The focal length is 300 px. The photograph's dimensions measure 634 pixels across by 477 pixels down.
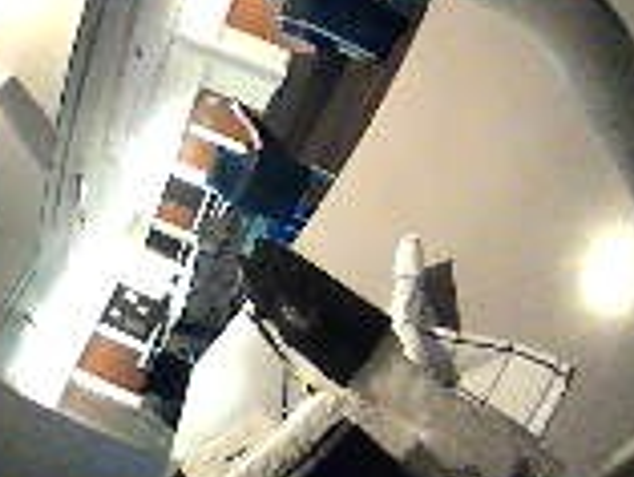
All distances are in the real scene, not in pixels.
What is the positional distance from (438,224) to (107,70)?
4.405 m

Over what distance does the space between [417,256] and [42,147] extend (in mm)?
3949

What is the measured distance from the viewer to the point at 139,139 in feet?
15.906

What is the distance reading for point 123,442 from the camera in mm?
1642

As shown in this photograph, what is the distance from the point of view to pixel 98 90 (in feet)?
9.934

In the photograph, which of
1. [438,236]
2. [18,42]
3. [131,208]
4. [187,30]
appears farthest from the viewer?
[131,208]

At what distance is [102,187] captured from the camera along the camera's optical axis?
4.382 meters

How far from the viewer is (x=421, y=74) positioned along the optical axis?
59.4 centimetres

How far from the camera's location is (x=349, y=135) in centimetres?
290.5

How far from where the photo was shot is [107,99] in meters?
3.311

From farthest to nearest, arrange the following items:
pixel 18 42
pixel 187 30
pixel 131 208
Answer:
pixel 131 208 → pixel 187 30 → pixel 18 42

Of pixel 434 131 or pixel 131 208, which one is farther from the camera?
pixel 131 208

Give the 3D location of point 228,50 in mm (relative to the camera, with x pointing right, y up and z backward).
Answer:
(-1407, 3371, -4710)

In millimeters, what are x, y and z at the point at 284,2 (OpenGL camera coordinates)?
(-125, 1958, -2138)

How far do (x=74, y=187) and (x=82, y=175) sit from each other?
233mm

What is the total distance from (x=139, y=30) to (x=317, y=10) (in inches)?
118.82

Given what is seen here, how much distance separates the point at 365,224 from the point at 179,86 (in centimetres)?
549.5

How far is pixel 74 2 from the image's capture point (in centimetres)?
192.3

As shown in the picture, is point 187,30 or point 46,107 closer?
point 46,107

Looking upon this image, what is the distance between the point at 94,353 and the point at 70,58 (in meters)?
4.957

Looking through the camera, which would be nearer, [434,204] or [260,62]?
[434,204]

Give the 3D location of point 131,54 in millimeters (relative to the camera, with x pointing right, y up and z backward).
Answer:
(-2571, 2684, -3355)

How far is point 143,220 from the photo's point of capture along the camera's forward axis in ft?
17.401
